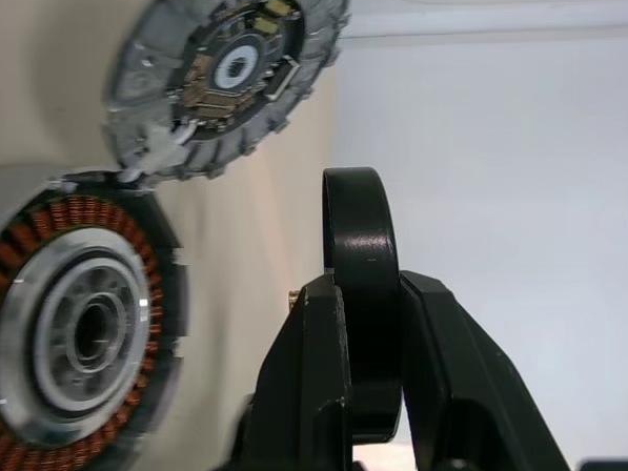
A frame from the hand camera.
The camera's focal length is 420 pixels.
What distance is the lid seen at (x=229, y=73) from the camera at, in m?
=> Somewhere near 0.130 m.
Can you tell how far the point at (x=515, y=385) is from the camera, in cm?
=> 6.5 cm.
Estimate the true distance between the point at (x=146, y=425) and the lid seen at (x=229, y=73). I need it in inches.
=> Roughly 4.8 in in a straight line.
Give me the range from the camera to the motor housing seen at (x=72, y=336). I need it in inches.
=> Looks like 4.3 in.
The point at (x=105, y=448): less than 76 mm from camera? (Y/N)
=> N.
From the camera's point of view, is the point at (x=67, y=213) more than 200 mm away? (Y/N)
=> N.
